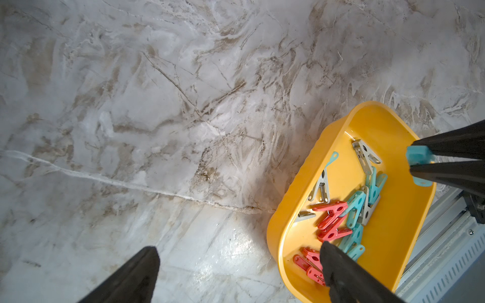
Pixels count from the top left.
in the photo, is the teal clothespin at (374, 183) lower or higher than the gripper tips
In the photo, the teal clothespin at (374, 183) appears higher than the gripper tips.
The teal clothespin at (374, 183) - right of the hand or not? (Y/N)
Y.
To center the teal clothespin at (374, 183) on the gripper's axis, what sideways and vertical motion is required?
Move 216 mm right and 73 mm down.
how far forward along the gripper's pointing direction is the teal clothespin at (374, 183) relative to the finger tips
162 mm or so.
